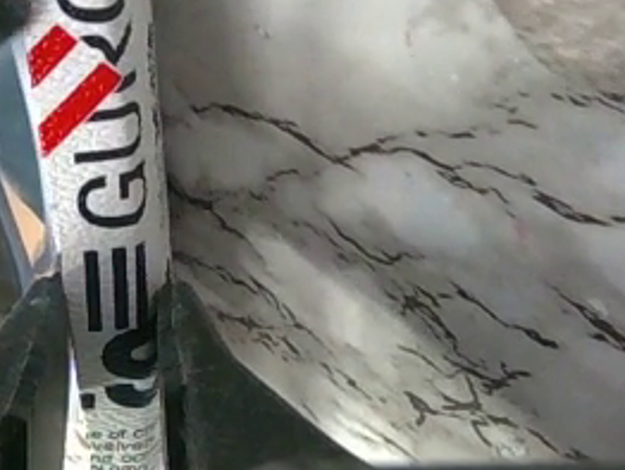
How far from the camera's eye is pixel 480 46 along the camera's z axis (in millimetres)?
118

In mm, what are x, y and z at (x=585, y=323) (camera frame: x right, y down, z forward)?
(34, 11, 125)

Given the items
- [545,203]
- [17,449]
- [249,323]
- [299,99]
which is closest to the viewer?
[17,449]

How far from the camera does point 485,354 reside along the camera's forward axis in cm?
13.9

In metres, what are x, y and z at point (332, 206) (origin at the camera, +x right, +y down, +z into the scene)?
(0.003, -0.005, 0.150)

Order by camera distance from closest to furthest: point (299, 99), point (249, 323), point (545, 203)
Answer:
point (545, 203)
point (299, 99)
point (249, 323)

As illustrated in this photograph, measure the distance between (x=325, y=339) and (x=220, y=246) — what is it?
28mm

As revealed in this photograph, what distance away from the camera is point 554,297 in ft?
0.414

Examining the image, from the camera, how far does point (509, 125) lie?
12.0 centimetres

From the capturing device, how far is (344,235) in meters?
0.151

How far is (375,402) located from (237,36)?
0.065m

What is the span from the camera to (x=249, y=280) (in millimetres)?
175

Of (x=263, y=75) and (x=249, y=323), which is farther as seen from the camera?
(x=249, y=323)

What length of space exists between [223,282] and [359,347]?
1.37 inches

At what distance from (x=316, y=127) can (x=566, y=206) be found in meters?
0.042

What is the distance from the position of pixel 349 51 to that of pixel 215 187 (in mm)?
46

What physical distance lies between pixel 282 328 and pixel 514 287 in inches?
2.13

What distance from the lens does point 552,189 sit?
0.392 feet

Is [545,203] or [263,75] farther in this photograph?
[263,75]

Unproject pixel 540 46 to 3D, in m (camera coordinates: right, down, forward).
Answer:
(0.017, -0.014, 0.073)

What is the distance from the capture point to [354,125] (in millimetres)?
139

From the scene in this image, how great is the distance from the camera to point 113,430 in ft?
0.501

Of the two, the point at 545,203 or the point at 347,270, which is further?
the point at 347,270
